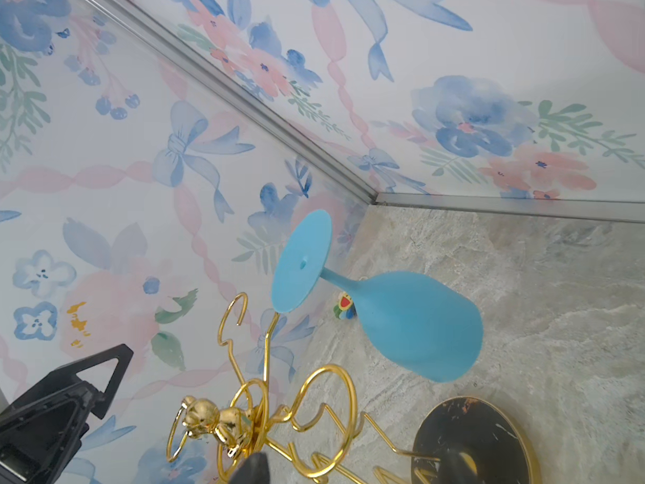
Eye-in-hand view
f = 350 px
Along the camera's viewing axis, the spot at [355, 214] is 0.856m out.
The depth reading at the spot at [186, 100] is 0.678m.
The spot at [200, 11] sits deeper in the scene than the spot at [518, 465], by 0.206m.
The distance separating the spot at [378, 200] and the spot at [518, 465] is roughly 0.572m.
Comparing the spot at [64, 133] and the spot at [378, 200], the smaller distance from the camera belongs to the spot at [64, 133].
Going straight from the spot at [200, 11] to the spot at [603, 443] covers 0.680m.
